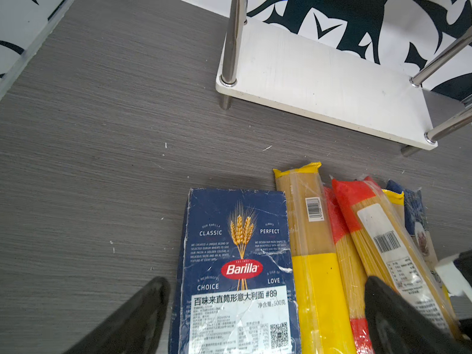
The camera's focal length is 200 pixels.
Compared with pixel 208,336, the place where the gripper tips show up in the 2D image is higher.
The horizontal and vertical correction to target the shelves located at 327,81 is 142 millimeters to the right and 59 millimeters up.
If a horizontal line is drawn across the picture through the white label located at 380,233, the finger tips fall below it.
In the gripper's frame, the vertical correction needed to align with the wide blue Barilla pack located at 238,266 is 117 millimeters down.
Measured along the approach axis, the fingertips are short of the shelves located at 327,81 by 416 millimeters.
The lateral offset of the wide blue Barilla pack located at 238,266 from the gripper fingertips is 28 millimeters to the left.
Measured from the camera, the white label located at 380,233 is 289 millimeters away.
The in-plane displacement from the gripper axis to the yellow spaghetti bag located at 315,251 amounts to 79 millimeters to the right and 144 millimeters down.
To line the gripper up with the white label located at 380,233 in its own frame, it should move 169 millimeters to the right and 112 millimeters down.
